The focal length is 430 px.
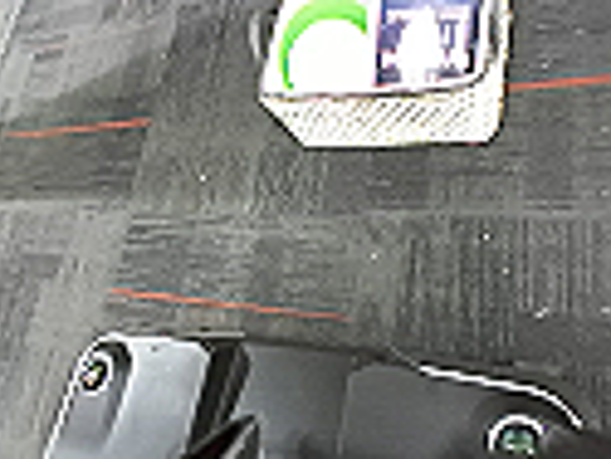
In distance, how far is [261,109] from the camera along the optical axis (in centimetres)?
99.8

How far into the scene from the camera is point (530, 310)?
642mm

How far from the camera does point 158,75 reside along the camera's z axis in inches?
46.91

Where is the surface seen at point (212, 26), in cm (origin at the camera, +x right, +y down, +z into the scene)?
(-24.6, -54.2, 115.9)

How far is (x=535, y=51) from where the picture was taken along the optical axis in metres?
0.756

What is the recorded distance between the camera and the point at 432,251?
0.735 metres

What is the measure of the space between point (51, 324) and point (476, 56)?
1.119 metres

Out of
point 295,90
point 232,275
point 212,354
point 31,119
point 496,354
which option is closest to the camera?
point 212,354

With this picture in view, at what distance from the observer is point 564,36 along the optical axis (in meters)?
0.739

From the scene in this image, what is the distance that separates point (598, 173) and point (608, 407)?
35.3cm

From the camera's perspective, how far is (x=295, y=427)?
52.5 cm

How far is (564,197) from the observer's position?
0.665 meters

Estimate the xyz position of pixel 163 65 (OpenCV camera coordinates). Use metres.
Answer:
(-0.386, -0.449, 1.197)

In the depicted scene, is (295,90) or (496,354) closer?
(496,354)

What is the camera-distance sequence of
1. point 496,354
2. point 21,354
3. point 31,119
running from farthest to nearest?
point 31,119 → point 21,354 → point 496,354

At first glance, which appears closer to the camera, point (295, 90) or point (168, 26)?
point (295, 90)

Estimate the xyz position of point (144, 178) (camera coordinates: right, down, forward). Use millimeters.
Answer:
(-404, -129, 1100)

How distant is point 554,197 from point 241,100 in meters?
0.713

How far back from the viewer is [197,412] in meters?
0.533

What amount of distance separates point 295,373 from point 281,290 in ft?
1.009

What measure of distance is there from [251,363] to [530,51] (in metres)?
0.725

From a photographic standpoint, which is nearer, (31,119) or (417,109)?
(417,109)

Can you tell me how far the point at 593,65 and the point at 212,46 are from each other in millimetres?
876
